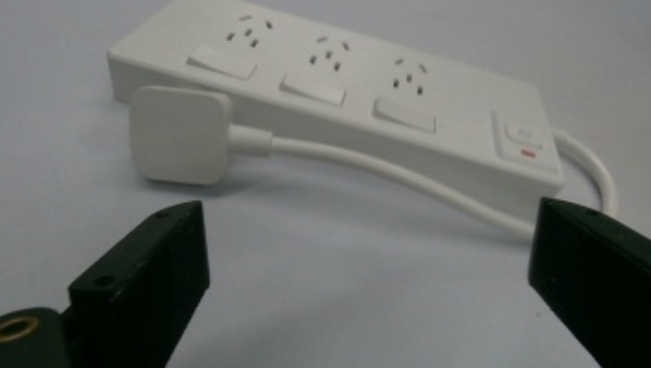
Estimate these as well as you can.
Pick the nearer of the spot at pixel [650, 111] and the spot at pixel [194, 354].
When the spot at pixel [650, 111] and the spot at pixel [194, 354] are compared by distance to the camera, the closer is the spot at pixel [194, 354].

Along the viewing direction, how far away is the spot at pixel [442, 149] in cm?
The depth of the spot at pixel [442, 149] is 17.6cm.

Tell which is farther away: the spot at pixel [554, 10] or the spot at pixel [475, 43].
Of the spot at pixel [554, 10] and the spot at pixel [475, 43], the more distant from the viewpoint is the spot at pixel [554, 10].

